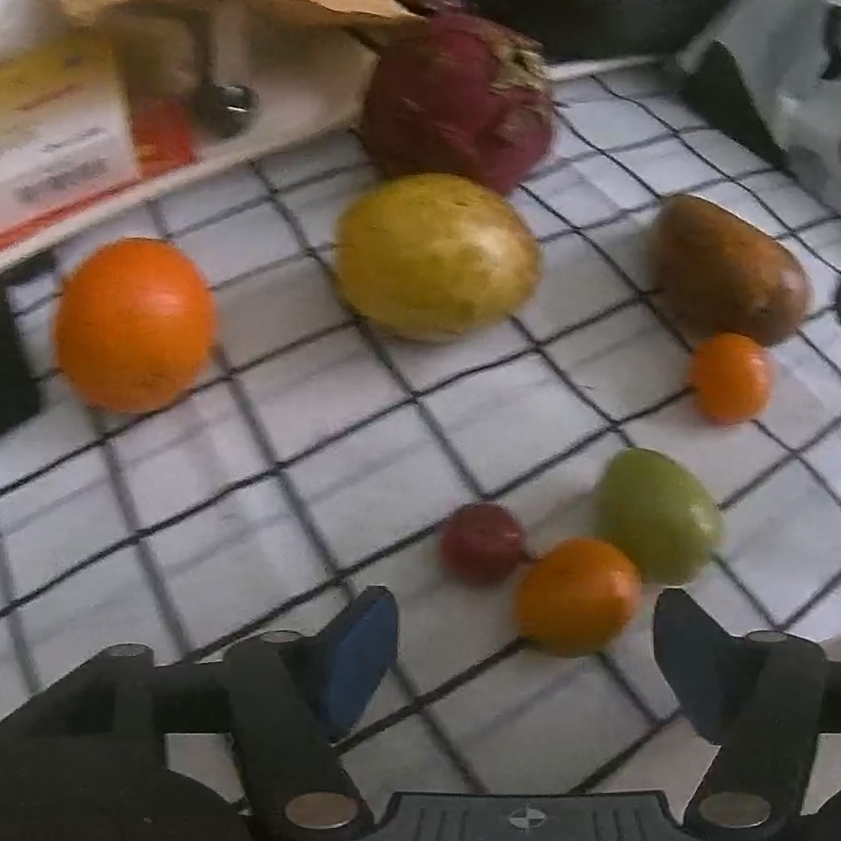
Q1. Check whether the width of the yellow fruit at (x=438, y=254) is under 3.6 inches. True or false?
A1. True.

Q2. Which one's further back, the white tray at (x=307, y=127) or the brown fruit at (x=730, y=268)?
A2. The white tray.

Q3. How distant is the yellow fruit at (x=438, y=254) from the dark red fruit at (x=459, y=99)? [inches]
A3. It comes to 2.7 inches.

